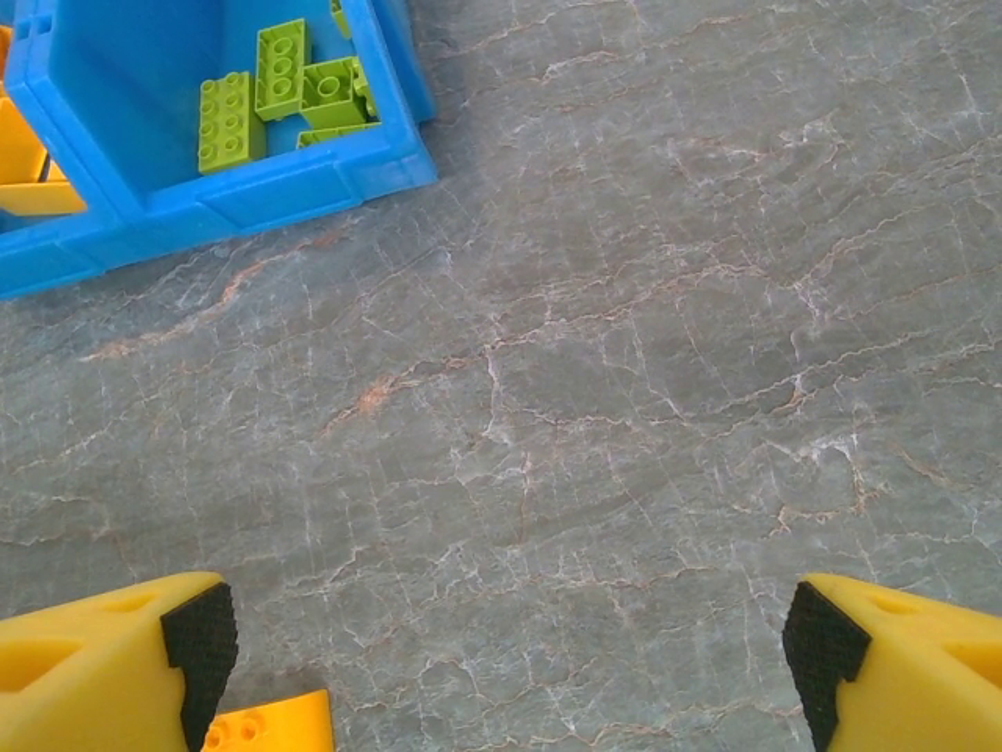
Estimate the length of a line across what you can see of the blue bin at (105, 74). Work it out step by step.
Real span ≈ 16.9 cm
Edge pixels: (50, 149), (425, 149)
Apparent span = 425 − 50 = 375 px
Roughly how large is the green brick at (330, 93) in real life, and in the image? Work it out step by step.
Real span ≈ 3.7 cm
Edge pixels: (326, 62), (335, 127)
Apparent span = √((335 − 326)² + (127 − 62)²) = 66 px
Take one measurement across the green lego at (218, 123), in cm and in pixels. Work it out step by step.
Real span ≈ 3.5 cm
Edge pixels: (198, 128), (255, 115)
Apparent span = √((255 − 198)² + (128 − 115)²) = 58 px
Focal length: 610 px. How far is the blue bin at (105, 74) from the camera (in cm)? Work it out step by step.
Depth = focal length × real span ÷ apparent span = 610 × 16.9 ÷ 375 = 27.5 cm
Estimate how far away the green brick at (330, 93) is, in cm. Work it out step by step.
Depth = focal length × real span ÷ apparent span = 610 × 3.7 ÷ 66 = 34.2 cm
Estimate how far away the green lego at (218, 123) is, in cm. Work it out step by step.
Depth = focal length × real span ÷ apparent span = 610 × 3.5 ÷ 58 = 36.8 cm
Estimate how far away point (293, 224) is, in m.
0.347
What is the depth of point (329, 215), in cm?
34.4
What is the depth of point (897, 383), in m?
0.255
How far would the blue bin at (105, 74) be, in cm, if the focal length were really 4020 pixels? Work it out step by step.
Depth = focal length × real span ÷ apparent span = 4020 × 16.9 ÷ 375 = 181.2 cm
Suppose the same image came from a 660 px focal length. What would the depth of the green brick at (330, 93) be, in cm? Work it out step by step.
Depth = focal length × real span ÷ apparent span = 660 × 3.7 ÷ 66 = 37.0 cm
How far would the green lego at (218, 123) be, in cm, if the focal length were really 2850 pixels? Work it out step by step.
Depth = focal length × real span ÷ apparent span = 2850 × 3.5 ÷ 58 = 172.0 cm
